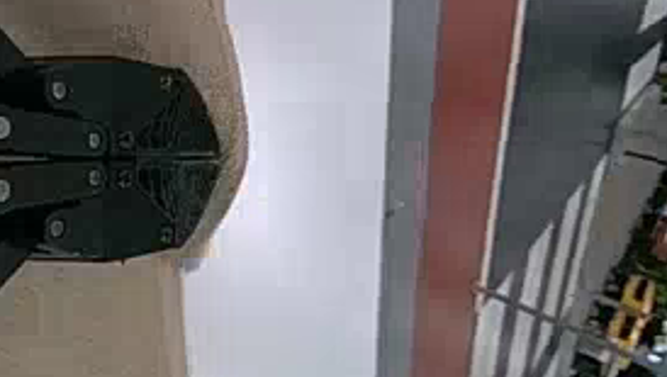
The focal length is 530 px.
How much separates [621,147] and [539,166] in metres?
2.885

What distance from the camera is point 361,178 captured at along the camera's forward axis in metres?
0.464

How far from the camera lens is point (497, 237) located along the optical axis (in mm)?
3590

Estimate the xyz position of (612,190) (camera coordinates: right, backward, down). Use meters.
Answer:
(3.674, -6.576, 0.040)

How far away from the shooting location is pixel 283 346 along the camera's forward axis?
1.495 ft

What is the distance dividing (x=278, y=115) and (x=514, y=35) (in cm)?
275.7

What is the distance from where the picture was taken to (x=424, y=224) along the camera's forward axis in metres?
2.606

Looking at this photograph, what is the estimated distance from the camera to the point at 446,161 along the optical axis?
101.35 inches

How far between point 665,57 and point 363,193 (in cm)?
877.6

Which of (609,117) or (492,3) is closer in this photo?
(492,3)

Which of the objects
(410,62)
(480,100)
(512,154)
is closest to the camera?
(410,62)

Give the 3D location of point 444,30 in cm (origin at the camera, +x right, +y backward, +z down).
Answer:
(47.4, -217.7, -67.5)

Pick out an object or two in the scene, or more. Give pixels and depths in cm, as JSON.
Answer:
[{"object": "towel", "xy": [62, 353], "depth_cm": 27.7}]

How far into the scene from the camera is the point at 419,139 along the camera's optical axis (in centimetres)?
229.9

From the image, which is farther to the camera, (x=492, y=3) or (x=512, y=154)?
(x=512, y=154)

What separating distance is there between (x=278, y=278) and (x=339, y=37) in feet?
0.621

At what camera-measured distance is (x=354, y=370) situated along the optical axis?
57.0 centimetres

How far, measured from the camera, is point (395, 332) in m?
2.718
